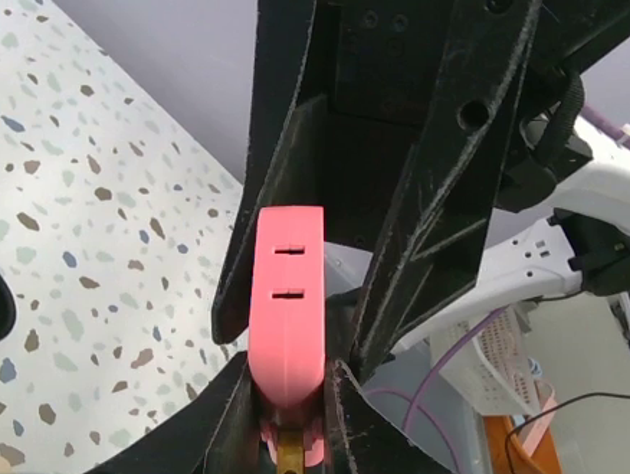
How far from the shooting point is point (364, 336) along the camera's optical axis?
141mm

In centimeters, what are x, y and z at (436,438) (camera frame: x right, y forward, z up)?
(19.2, 86.5, -31.8)

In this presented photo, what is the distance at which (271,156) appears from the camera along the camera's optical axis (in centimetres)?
16.8

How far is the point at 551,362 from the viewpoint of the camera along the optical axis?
2685 millimetres

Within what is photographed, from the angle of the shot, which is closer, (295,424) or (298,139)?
(295,424)

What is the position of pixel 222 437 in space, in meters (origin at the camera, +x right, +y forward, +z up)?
(-0.015, 0.090, -0.033)

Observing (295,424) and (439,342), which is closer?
(295,424)

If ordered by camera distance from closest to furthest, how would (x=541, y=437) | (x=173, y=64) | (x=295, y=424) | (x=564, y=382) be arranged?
(x=295, y=424), (x=173, y=64), (x=541, y=437), (x=564, y=382)

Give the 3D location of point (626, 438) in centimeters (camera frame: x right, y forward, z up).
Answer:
(134.0, 233.1, -86.6)

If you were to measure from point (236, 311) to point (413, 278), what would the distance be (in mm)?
54

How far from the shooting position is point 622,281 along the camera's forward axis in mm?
496

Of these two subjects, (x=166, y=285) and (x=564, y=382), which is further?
(x=564, y=382)

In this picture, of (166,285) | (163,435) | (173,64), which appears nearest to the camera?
(163,435)

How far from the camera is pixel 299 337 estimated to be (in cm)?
12.0

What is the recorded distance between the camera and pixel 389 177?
20.1 cm

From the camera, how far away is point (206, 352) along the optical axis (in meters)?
0.574

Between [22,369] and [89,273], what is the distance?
11.6cm

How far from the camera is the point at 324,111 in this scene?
0.192m

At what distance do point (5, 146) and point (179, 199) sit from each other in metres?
0.204

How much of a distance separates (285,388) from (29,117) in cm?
52.0

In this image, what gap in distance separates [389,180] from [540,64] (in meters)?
0.100

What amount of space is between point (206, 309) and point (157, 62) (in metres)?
0.334

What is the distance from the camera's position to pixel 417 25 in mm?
177
